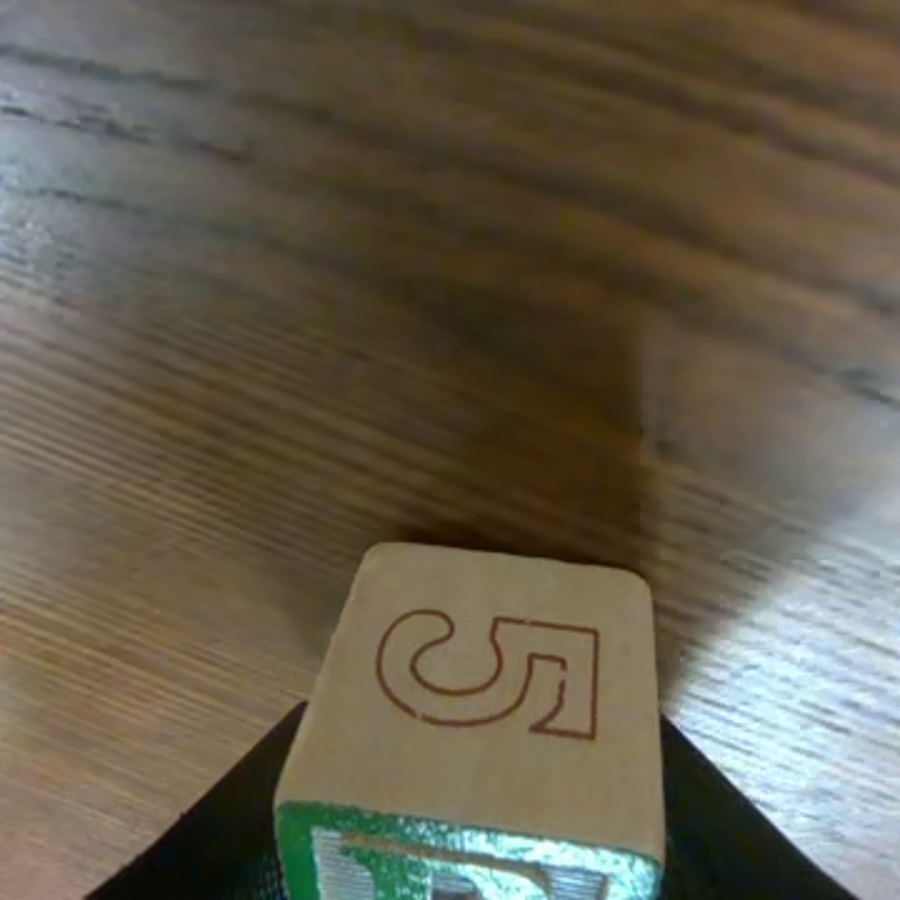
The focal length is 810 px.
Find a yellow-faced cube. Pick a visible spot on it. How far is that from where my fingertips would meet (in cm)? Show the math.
Where the fingertips would meet: at (471, 745), depth ~ 9.5 cm
Yellow-faced cube: at (471, 783), depth ~ 6.3 cm
Forward = object depth - fingertip depth = 6.3 - 9.5 = -3.2 cm
Right of the fingertips ~ 0.0 cm
Down from the fingertips ~ -0.9 cm
Total distance = sqrt(forward**2 + right**2 + down**2) = sqrt((-3.2)**2 + 0.0**2 + (-0.9)**2) = 3.3 cm
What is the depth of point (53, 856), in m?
0.16
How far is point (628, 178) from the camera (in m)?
0.06
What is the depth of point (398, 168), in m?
0.07
